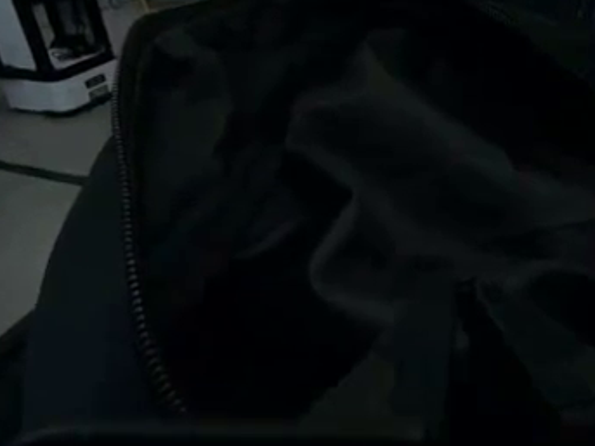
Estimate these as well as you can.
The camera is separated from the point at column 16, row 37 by 3.2 meters.
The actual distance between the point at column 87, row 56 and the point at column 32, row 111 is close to 0.4 meters.
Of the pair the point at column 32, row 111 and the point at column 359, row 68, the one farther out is the point at column 32, row 111.
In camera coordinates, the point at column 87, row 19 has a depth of 3.5 meters.
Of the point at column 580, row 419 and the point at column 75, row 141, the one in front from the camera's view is the point at column 580, row 419.
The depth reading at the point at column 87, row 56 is 3.5 meters.
